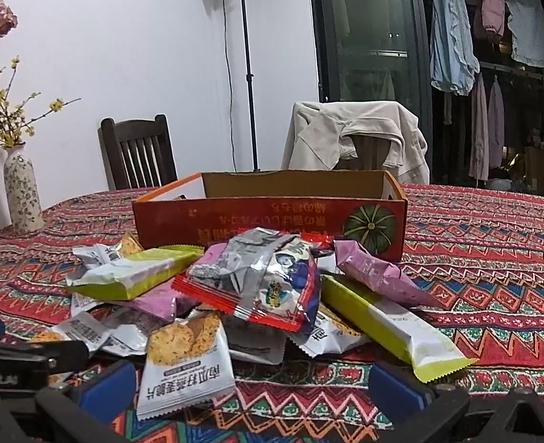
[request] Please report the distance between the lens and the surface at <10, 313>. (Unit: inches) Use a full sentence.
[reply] The surface at <10, 313> appears at a camera distance of 11.8in.
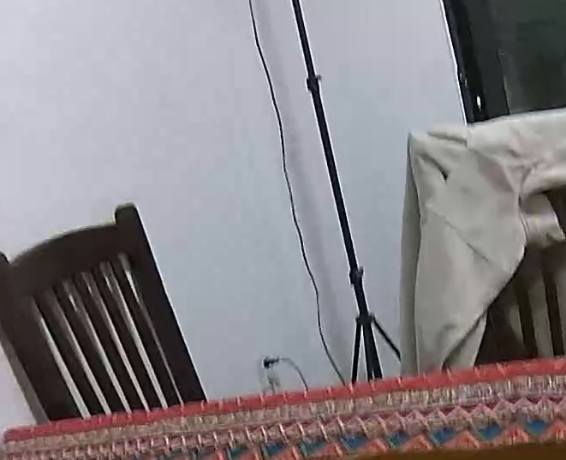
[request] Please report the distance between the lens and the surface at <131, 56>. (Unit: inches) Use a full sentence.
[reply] The surface at <131, 56> appears at a camera distance of 52.8in.
